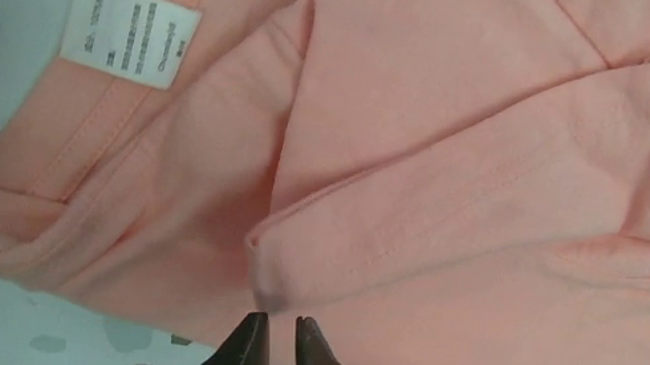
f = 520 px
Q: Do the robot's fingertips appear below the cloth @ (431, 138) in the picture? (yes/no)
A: Yes.
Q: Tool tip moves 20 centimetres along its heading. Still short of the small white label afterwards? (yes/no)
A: no
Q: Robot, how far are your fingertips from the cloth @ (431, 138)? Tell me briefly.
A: 8.9 centimetres.
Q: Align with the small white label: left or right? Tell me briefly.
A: Left, judging by the image.
